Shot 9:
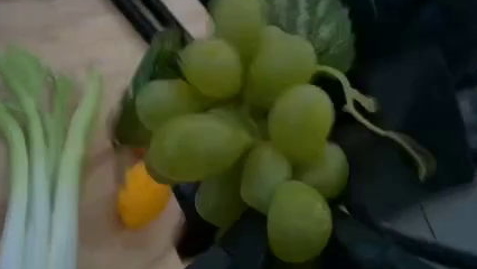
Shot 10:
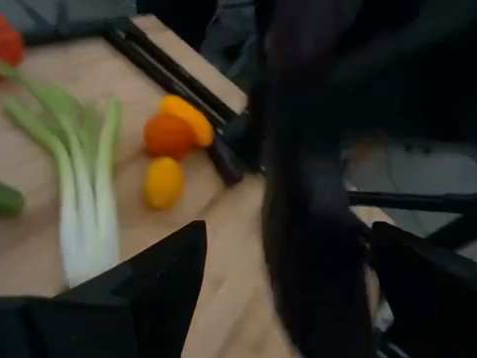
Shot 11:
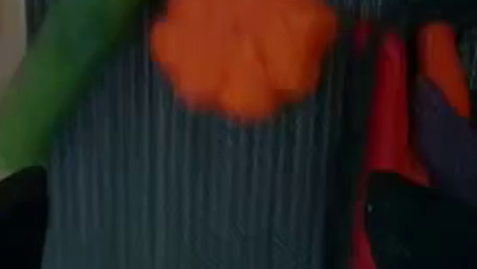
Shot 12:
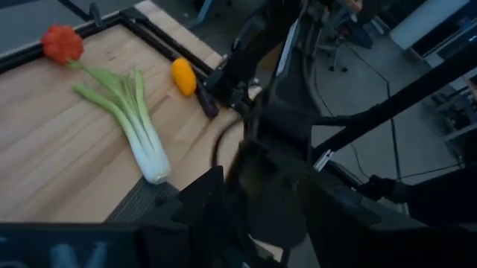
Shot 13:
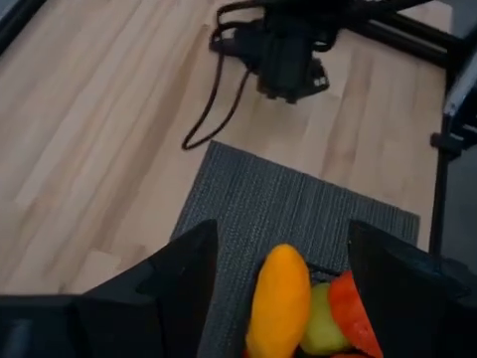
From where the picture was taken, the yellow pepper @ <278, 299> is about 11.2 inches away.
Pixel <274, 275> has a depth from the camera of 11.3 inches.
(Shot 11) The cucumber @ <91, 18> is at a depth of 9.8 inches.
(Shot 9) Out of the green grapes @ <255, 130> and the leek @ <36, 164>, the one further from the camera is the leek.
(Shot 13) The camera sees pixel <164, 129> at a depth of 19.7 inches.
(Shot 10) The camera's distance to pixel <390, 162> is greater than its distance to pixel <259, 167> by 87.3 inches.
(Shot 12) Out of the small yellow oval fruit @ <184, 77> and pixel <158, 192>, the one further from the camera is the small yellow oval fruit @ <184, 77>.
